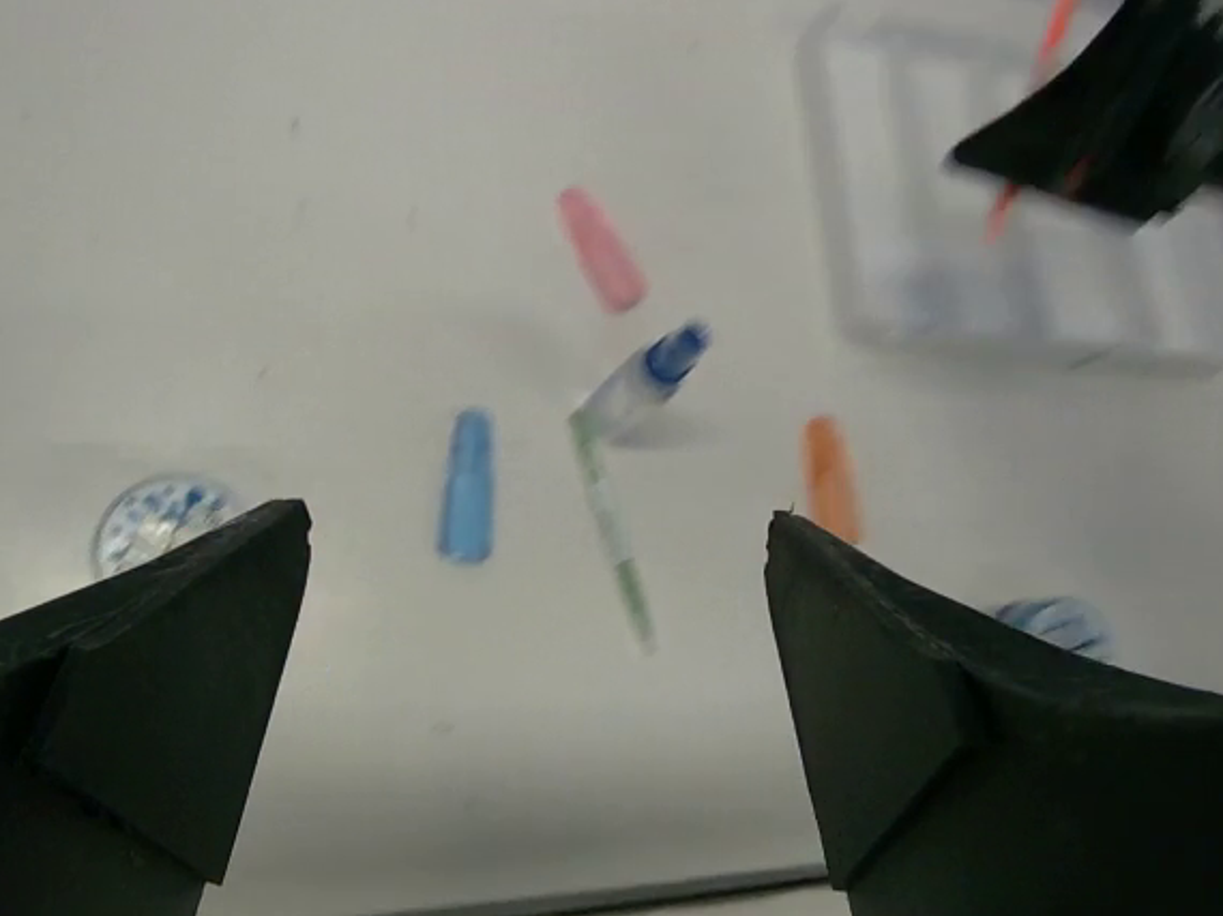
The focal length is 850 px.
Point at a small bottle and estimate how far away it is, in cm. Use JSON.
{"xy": [655, 372], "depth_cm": 41.5}
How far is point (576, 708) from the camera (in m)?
0.453
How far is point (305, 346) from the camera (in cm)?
46.7
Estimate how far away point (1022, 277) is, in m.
0.640
